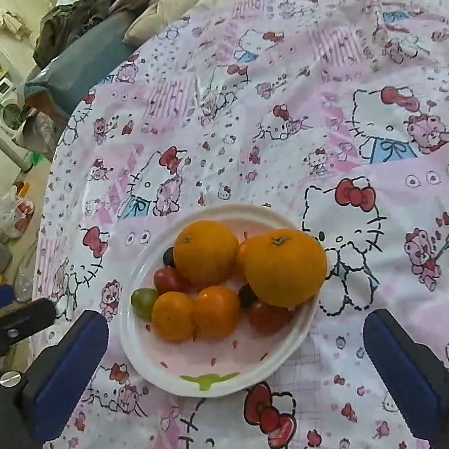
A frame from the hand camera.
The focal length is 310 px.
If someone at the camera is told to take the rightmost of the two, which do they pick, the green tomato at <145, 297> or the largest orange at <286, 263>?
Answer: the largest orange
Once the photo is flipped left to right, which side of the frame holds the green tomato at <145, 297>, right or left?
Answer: right
